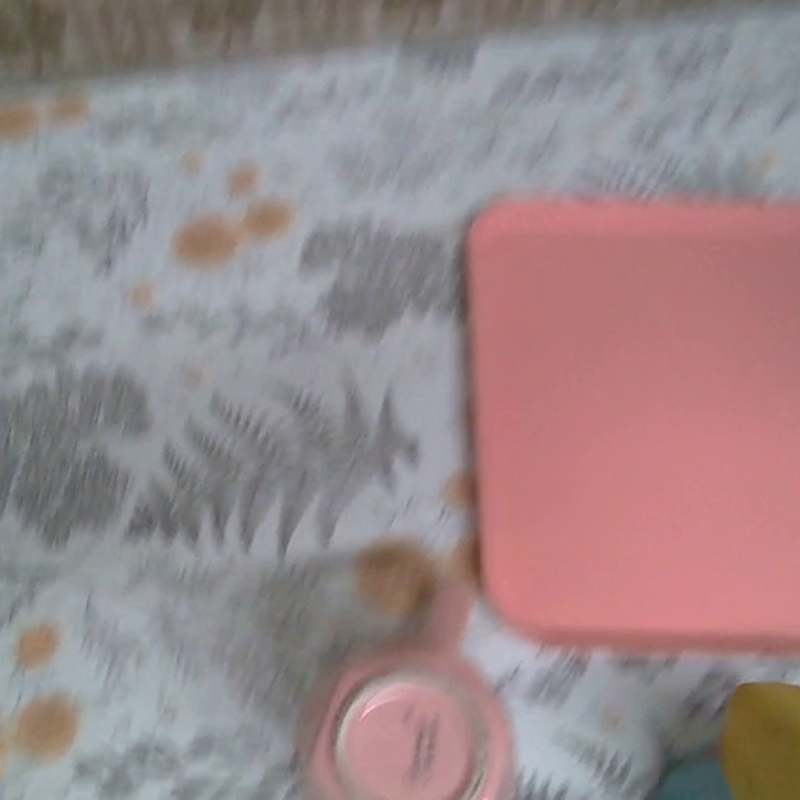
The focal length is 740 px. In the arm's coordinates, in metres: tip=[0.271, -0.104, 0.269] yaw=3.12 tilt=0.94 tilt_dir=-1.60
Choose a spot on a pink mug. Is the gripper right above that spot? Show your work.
Pink mug: at (407, 752)
Where the gripper would land: (353, 787)
Error right in the image ≈ 0.017 m
Error up in the image ≈ 0.009 m
Image right, in the arm's axes = (cos(yaw), sin(yaw)) = (cos(3.12), sin(3.12)) = (-1.000, 0.022)
Image up, in the arm's axes = (-sin(yaw), cos(yaw)) = (-0.022, -1.000)
Move = error right · image right + error up · image up = 0.017 · (-1.000, 0.022) + 0.009 · (-0.022, -1.000) = (-0.017, -0.009) m
Target = tip + move = (0.271, -0.104) + (-0.017, -0.009) = (0.254, -0.113) m
Length of the move = √((-0.017)² + (-0.009)²) = 0.019 m
Lined up (within 0.02 m)? 0.019 < 0.02, so yes
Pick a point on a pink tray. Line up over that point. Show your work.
Pink tray: at (714, 415)
Where the gripper would land: (353, 787)
Error right in the image ≈ 0.197 m
Error up in the image ≈ 0.184 m
Image right, in the arm's axes = (cos(yaw), sin(yaw)) = (cos(3.12), sin(3.12)) = (-1.000, 0.022)
Image up, in the arm's axes = (-sin(yaw), cos(yaw)) = (-0.022, -1.000)
Move = error right · image right + error up · image up = 0.197 · (-1.000, 0.022) + 0.184 · (-0.022, -1.000) = (-0.201, -0.180) m
Target = tip + move = (0.271, -0.104) + (-0.201, -0.180) = (0.070, -0.284) m
Length of the move = √((-0.201)² + (-0.180)²) = 0.270 m
Lined up before moving (within 0.02 m)? 0.270 ≥ 0.02, so no
